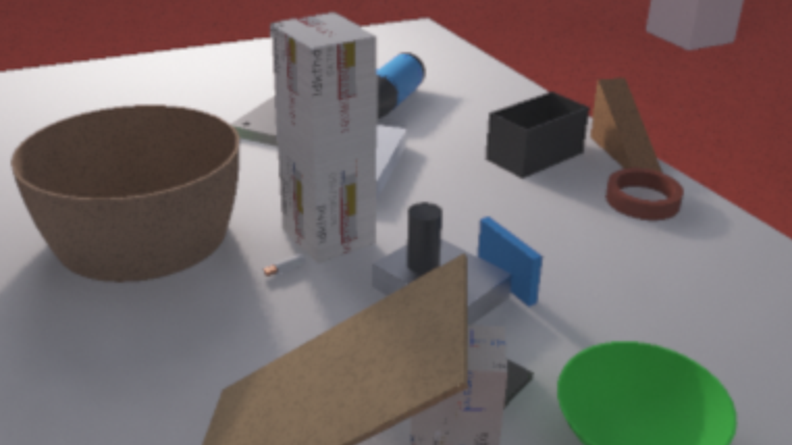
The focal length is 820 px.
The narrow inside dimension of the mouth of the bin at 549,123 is 7 centimeters.
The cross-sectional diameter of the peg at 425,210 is 4 centimeters.
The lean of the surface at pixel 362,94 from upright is 0°.
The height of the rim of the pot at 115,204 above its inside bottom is 11 centimeters.
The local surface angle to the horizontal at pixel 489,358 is 0°.
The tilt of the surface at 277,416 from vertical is 53°.
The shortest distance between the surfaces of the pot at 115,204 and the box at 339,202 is 4 centimeters.
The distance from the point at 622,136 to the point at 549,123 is 12 centimeters.
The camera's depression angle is 32°.
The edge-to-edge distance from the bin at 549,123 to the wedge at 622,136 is 3 centimeters.
